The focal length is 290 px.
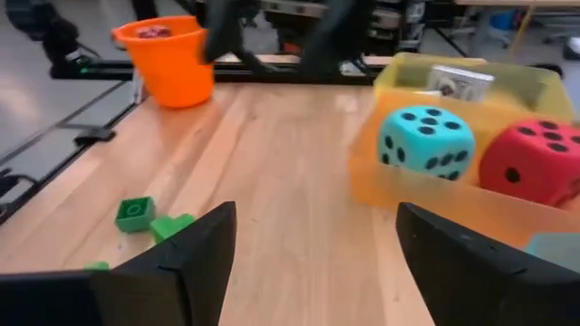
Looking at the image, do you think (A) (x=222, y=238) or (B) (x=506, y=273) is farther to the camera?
(A) (x=222, y=238)

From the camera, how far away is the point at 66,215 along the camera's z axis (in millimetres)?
335

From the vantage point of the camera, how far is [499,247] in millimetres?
71

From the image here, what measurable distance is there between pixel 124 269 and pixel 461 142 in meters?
0.327

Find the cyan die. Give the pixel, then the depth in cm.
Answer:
(426, 140), 30.0 cm

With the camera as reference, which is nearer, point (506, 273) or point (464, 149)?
point (506, 273)

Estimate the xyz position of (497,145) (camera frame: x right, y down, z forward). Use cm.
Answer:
(22.3, -2.2, 31.7)

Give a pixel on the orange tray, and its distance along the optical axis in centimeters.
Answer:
(409, 195), 30.3 centimeters

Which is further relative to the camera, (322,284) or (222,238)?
(322,284)

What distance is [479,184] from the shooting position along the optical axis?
1.157 ft

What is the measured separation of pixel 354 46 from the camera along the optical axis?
0.219 meters

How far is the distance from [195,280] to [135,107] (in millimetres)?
571

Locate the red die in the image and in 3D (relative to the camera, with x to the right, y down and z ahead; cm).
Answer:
(536, 163), at (23.9, -0.2, 28.5)

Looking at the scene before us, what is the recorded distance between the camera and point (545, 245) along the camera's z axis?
0.215m

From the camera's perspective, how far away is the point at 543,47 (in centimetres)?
313.2

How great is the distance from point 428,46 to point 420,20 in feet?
4.952

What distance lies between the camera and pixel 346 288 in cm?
25.7

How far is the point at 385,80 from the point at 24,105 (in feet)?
9.771

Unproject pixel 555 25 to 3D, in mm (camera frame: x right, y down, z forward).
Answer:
(3170, -1679, 3516)

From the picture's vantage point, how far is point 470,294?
70 mm
